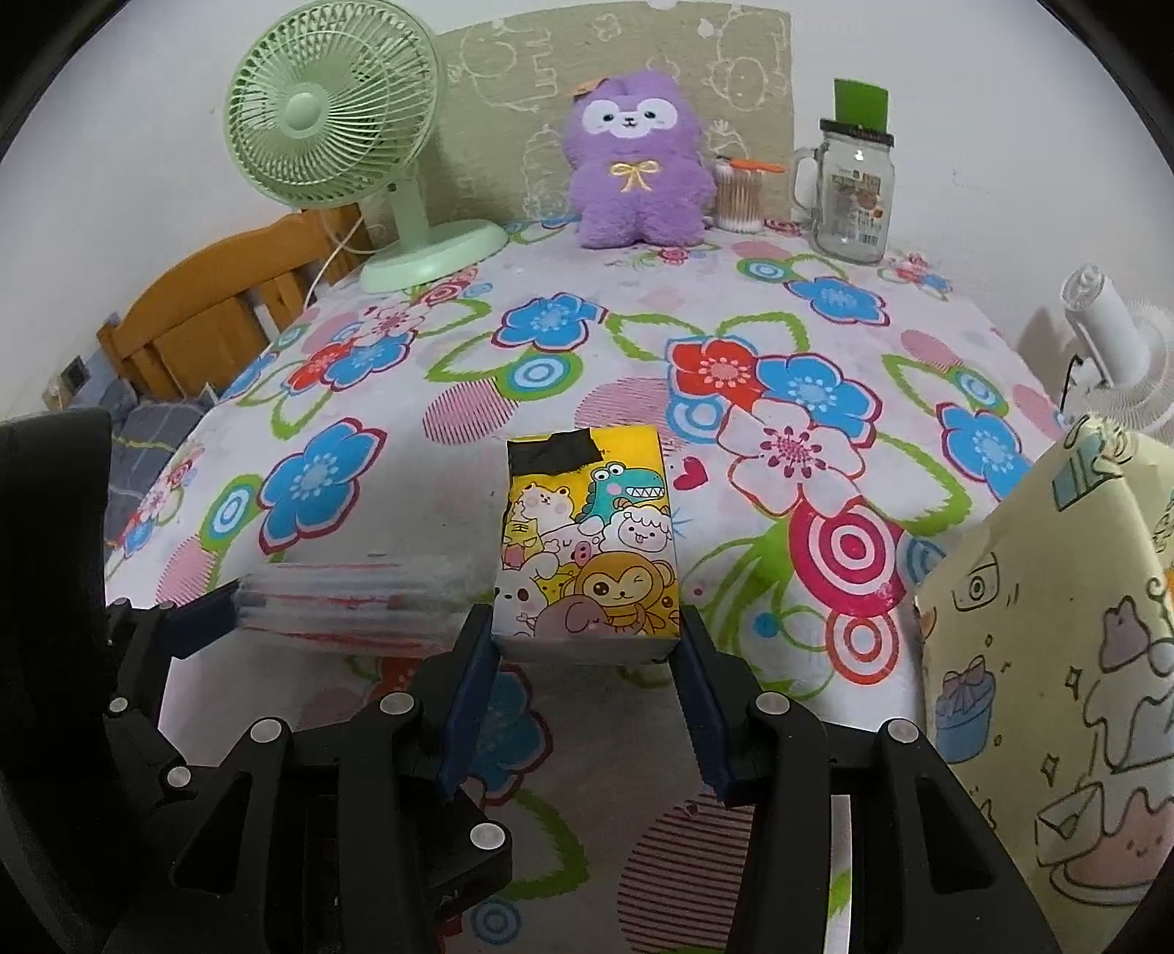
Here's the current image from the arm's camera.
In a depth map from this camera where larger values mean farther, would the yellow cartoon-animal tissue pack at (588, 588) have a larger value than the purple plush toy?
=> no
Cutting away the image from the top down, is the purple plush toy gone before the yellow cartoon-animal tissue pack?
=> yes
